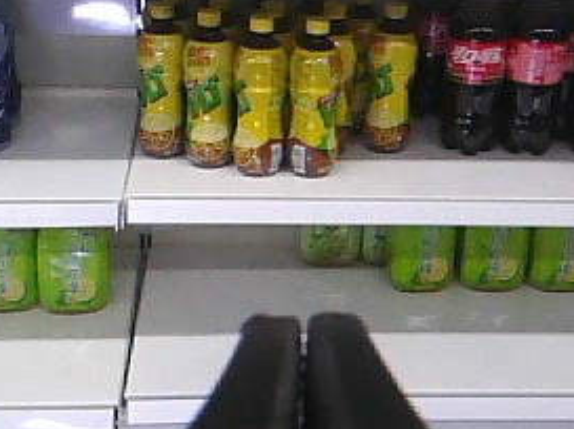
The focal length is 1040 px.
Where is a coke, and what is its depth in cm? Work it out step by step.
Position in the image: (478, 49)
Edge pixels: (447, 73), (501, 78)
Span in pixels = sqrt((501 - 447)^2 + (78 - 73)^2) = 54 px
Real span ≈ 7.2 cm
Depth = focal length * real span / span in pixels = 1040 * 7.2 / 54 = 138.7 cm
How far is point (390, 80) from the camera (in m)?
1.373
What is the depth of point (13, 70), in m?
1.445
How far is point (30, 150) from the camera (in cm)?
139.4
